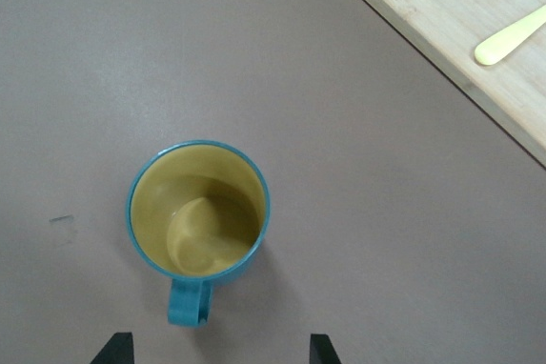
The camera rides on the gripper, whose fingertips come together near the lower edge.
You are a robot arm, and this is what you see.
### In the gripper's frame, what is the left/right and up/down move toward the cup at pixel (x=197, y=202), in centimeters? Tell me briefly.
Move 2.9 centimeters to the left and 6.5 centimeters up.

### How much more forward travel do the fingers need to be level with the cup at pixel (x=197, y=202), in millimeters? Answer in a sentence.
Moving straight along its axis, the tool tip reaches the level of the cup at pixel (x=197, y=202) after 151 millimeters.

